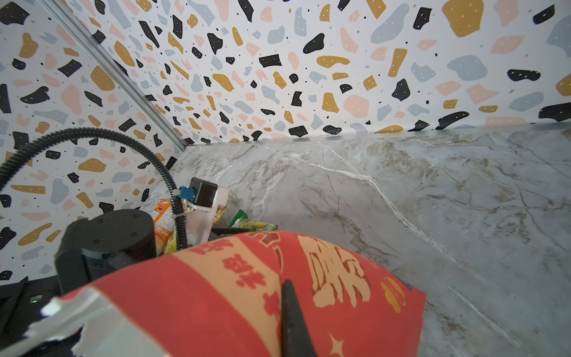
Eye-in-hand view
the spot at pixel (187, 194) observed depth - 256 mm
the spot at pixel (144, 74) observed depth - 627 mm
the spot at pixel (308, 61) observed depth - 433 mm
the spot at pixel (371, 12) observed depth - 339 mm
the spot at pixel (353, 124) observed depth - 508 mm
